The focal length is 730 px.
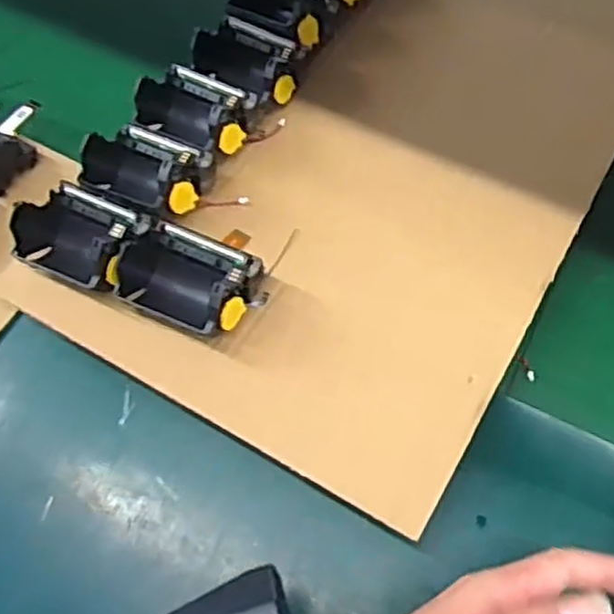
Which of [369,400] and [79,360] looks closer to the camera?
[369,400]

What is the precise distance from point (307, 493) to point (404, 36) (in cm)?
34.0

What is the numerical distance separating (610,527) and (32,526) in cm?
34.4

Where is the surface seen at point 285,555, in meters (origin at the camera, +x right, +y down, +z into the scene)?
(-0.010, 0.143, 0.436)

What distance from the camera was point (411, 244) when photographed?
18.14 inches

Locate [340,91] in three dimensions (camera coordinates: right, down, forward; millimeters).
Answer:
(26, -157, 520)

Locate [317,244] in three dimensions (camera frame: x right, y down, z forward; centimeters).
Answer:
(0.8, -4.1, 46.5)

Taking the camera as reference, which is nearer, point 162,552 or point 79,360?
point 162,552

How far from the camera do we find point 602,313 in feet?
1.626

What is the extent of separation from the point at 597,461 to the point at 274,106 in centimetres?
31.2

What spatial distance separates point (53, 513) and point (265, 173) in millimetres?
245

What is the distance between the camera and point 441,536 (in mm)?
428

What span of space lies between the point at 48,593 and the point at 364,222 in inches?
11.40

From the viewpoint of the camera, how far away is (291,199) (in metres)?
0.476

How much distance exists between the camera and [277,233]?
1.531 feet

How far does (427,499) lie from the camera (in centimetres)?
38.6

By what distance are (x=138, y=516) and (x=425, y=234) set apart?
0.244 m

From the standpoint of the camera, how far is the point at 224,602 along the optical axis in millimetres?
352

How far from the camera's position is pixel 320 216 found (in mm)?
473

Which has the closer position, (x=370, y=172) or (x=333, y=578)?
(x=333, y=578)

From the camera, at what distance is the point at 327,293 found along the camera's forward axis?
0.451 meters
